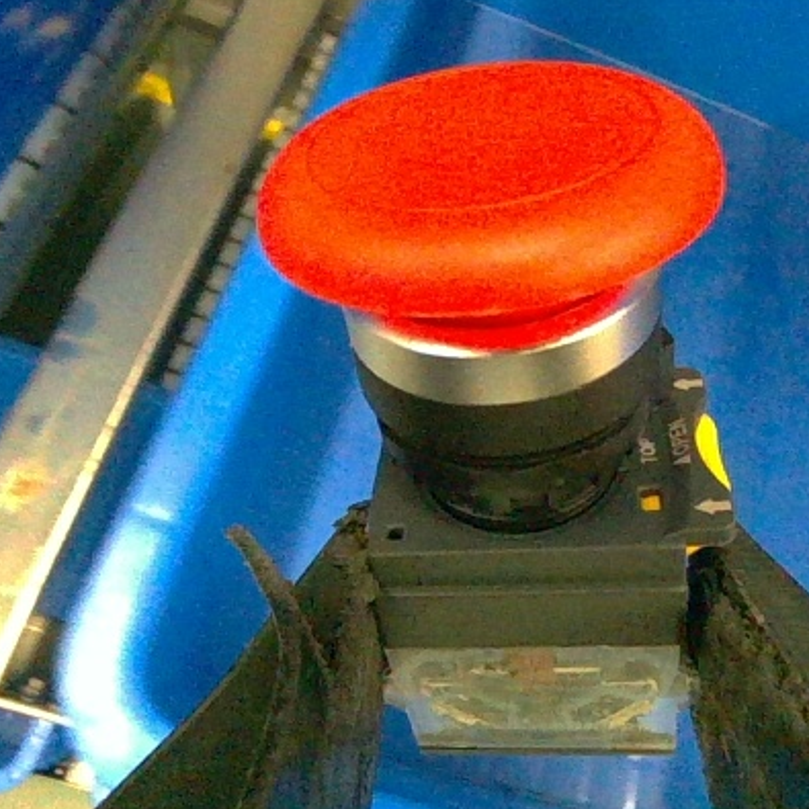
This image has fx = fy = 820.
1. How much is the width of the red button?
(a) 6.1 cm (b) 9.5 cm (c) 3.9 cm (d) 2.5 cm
(c) 3.9 cm
